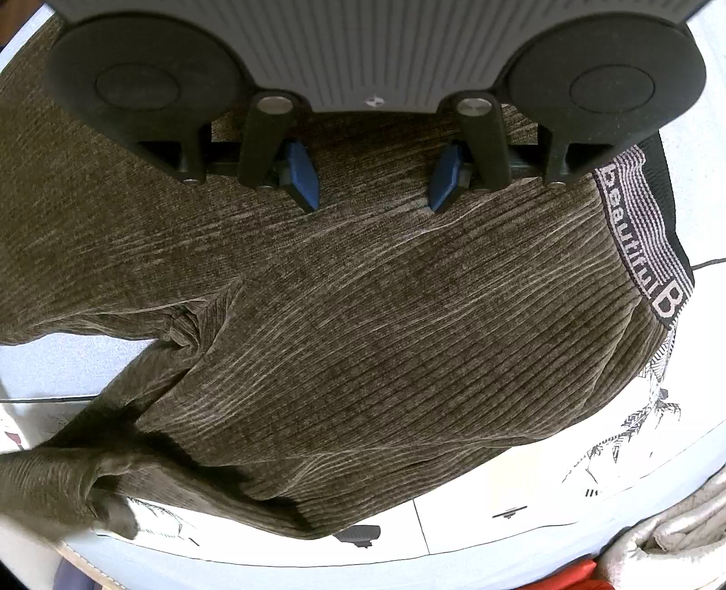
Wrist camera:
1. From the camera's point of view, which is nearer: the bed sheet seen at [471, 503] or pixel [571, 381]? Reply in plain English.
Of the bed sheet seen at [471, 503] and pixel [571, 381], the shallower in depth is pixel [571, 381].
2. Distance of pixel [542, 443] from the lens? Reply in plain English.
In camera coordinates, pixel [542, 443] has a depth of 0.248 m.
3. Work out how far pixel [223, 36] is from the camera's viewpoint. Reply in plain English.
The estimated depth of pixel [223, 36] from the camera is 0.040 m.
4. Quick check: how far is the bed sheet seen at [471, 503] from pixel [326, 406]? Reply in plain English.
The actual distance between the bed sheet seen at [471, 503] and pixel [326, 406] is close to 0.223 m.
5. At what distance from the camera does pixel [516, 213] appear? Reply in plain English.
Pixel [516, 213] is at a depth of 0.147 m.
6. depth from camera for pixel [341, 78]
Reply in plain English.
The camera depth at pixel [341, 78] is 0.054 m.
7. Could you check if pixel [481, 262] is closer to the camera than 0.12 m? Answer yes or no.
No.
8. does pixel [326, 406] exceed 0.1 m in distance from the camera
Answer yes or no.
Yes.
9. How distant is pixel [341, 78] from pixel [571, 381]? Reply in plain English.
Straight-line distance, pixel [571, 381] to pixel [341, 78]: 0.175 m.
